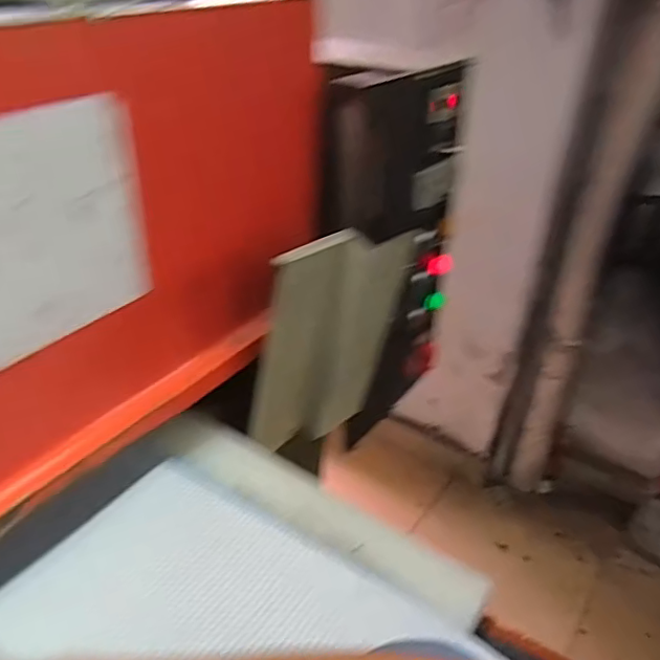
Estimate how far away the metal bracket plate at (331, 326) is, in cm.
70.4
